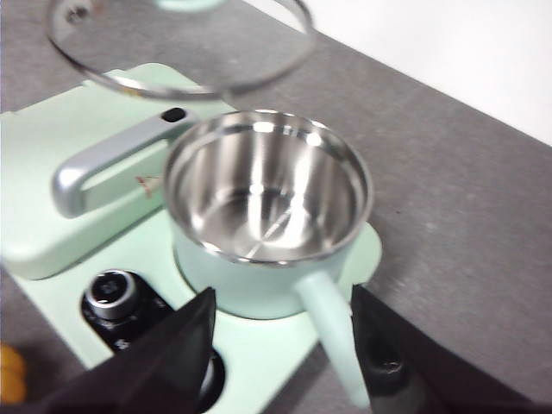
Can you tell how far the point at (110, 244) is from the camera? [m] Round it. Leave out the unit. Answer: 0.34
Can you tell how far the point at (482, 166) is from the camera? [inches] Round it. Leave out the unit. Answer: 22
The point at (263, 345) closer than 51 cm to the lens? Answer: Yes
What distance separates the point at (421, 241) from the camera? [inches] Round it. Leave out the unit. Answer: 18
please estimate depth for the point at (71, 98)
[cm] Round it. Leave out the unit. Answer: 41
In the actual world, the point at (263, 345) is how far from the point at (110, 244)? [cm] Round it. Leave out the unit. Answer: 16
